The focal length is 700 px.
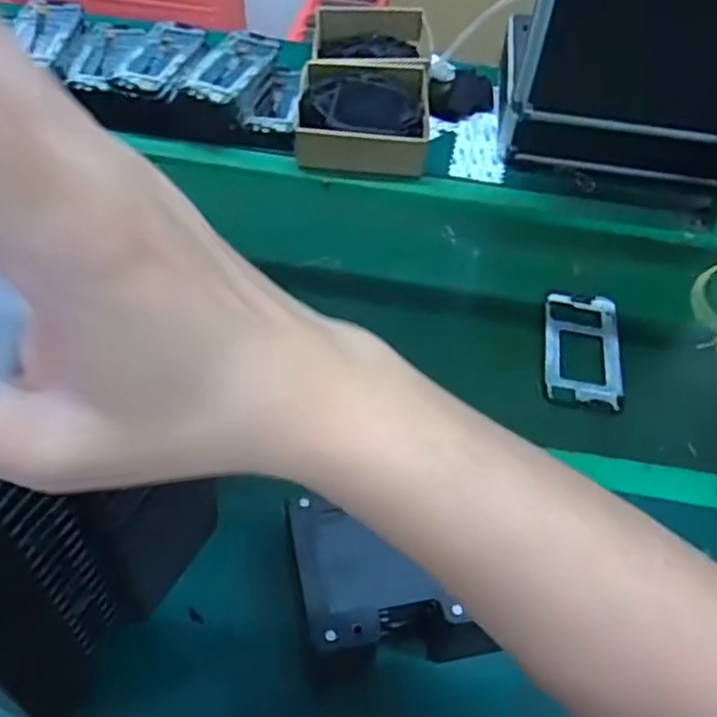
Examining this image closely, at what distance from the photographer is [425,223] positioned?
32.90 inches

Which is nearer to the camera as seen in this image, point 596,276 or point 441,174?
point 596,276

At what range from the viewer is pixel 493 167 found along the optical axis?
0.92m

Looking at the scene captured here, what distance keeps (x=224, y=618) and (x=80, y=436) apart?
37.7 centimetres

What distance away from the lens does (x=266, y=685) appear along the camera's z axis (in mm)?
481

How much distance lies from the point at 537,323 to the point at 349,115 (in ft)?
1.23

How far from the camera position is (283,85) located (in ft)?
3.19

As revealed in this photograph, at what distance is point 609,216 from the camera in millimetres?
883

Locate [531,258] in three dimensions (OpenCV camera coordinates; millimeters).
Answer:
(204, -118, 823)

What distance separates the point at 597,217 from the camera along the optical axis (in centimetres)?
87.8

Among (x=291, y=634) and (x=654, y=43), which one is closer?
(x=291, y=634)

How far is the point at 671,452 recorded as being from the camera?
0.64 m

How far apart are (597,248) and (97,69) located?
0.68 metres

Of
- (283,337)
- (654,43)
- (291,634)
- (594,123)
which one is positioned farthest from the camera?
(594,123)

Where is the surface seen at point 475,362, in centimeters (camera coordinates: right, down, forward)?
(12.0, 0.4, 71.3)

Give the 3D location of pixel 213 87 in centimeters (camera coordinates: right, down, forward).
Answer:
(-18.3, -34.3, 88.1)

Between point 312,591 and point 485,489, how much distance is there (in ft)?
0.87

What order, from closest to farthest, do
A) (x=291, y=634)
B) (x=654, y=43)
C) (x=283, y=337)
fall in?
(x=283, y=337), (x=291, y=634), (x=654, y=43)

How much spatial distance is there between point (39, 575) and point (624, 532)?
0.987 feet

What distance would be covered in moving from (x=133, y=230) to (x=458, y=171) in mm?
805

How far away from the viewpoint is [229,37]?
95.3 centimetres

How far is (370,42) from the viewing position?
1.07 m
